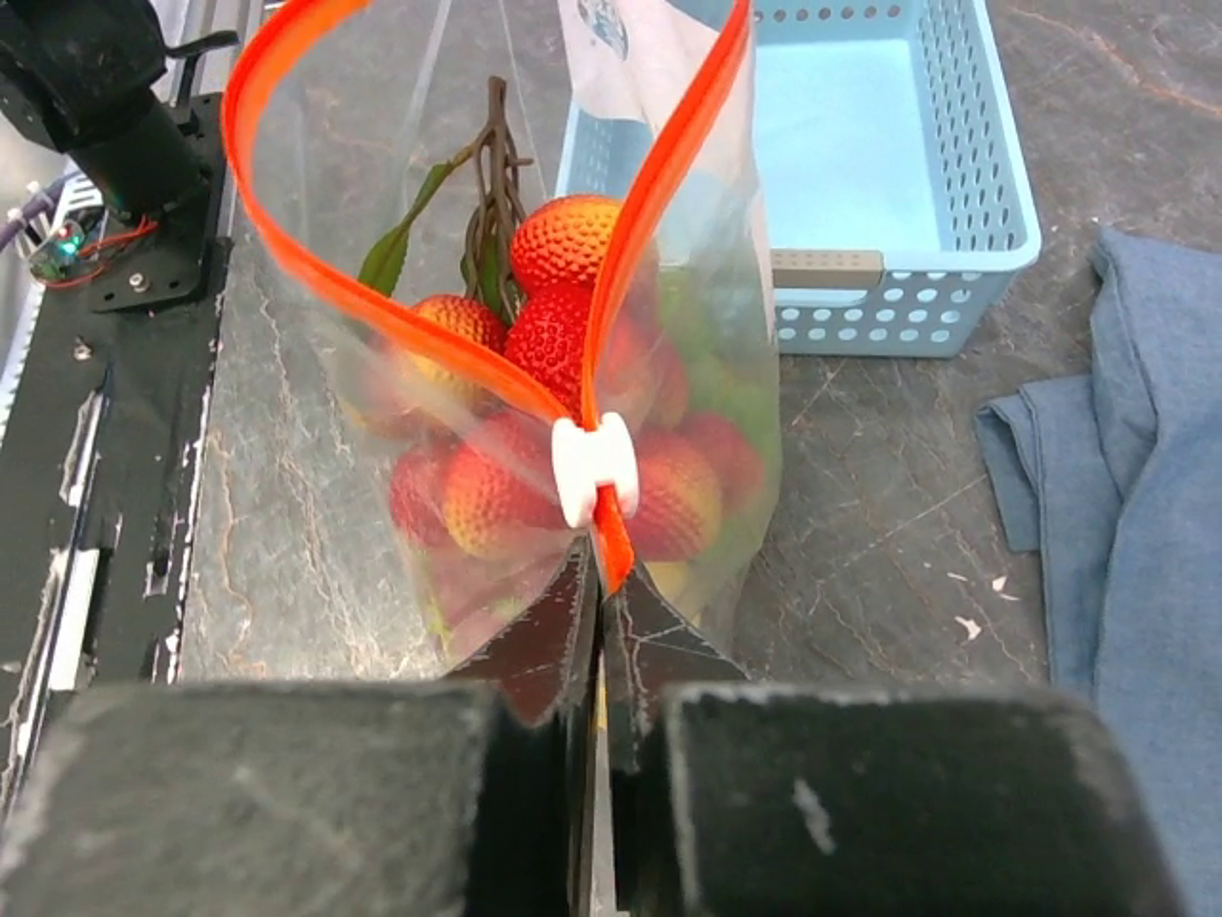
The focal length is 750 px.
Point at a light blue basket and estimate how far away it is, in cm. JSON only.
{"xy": [888, 153], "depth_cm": 44.8}
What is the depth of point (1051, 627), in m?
0.30
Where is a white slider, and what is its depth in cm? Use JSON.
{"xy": [596, 459], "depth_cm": 10.6}
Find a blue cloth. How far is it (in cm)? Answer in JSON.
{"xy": [1104, 459], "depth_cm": 31.3}
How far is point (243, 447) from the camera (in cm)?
39.3
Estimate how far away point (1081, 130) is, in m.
0.45
